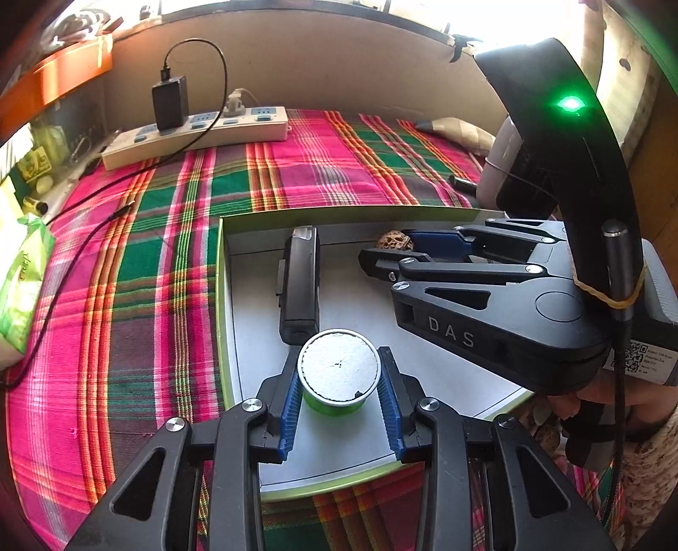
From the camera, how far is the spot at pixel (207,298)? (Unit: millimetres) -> 144 mm.
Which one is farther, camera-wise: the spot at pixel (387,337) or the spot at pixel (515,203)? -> The spot at pixel (515,203).
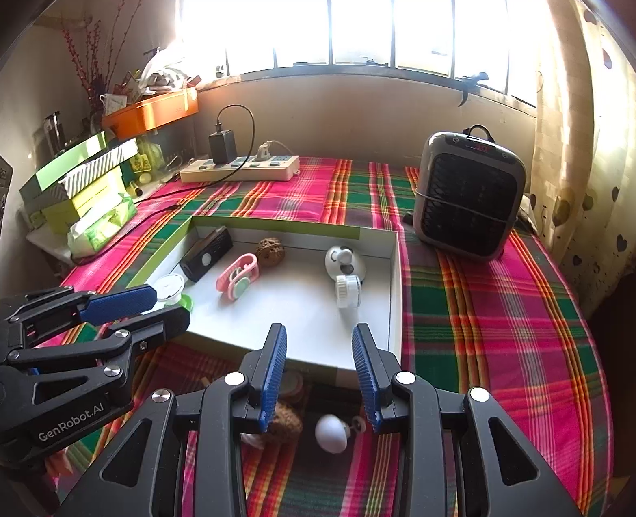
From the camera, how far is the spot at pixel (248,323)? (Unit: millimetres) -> 197 mm.
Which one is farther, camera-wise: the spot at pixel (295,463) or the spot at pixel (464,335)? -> The spot at pixel (464,335).
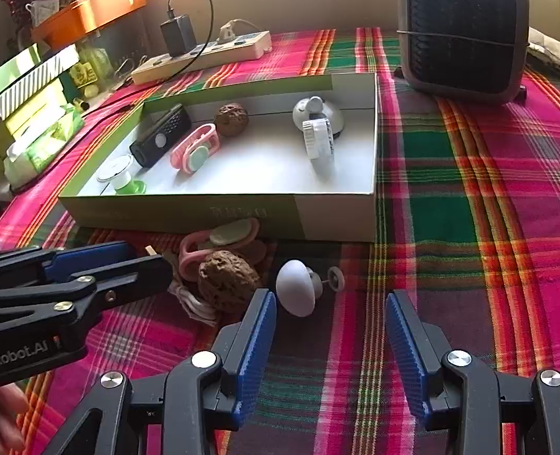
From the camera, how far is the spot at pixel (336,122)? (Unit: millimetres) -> 227 mm.
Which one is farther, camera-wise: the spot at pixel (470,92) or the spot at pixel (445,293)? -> The spot at pixel (470,92).
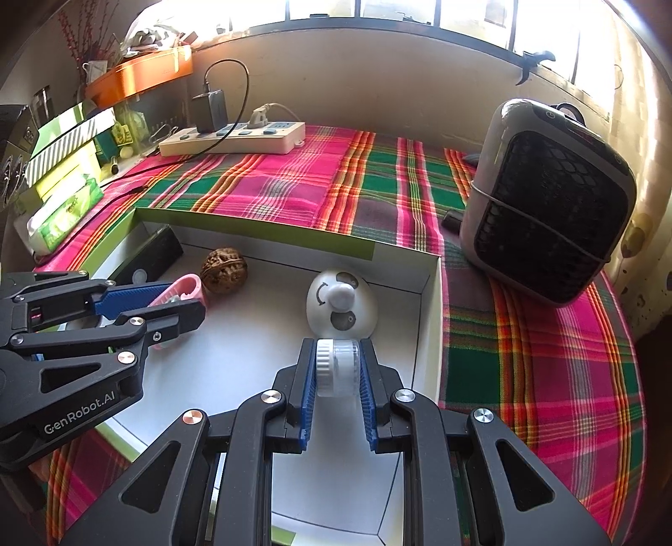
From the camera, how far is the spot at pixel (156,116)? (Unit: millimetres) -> 364 mm.
